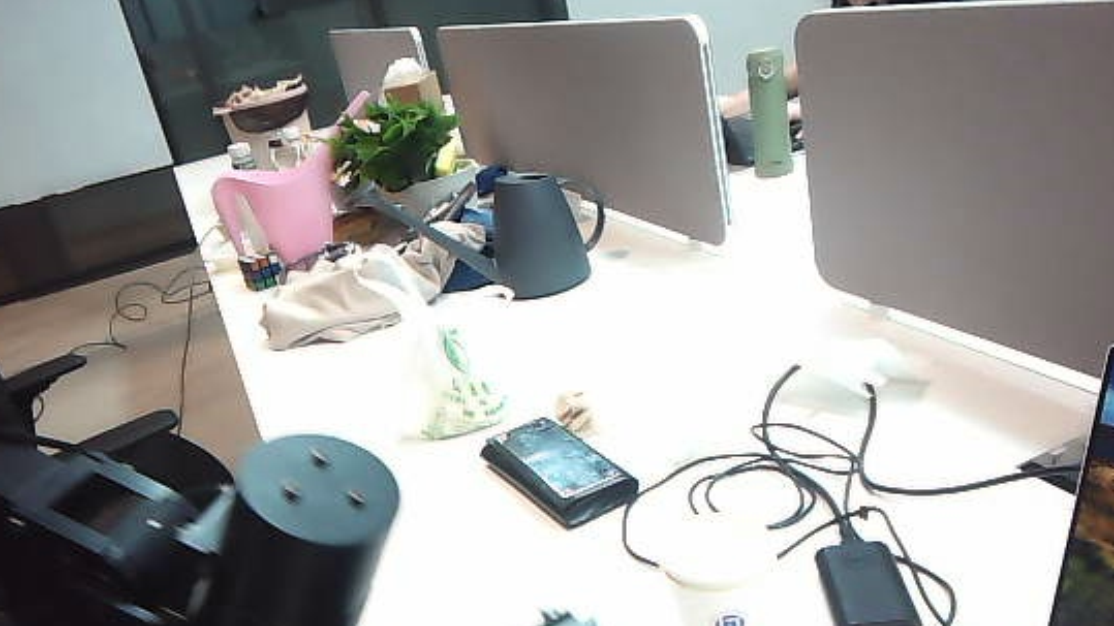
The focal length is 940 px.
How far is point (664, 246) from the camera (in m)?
1.484
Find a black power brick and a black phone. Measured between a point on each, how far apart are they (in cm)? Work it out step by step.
Black power brick: pixel (869, 600), depth ≈ 63.7 cm
Black phone: pixel (548, 461), depth ≈ 89.9 cm
Difference across the image ≈ 21.5 cm
Depth difference = 89.9 - 63.7 = 26.2 cm
Total distance = √(difference across the image² + depth difference²) = √(21.5² + 26.2²) = 33.9 cm
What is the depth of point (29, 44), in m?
4.054
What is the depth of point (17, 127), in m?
4.133
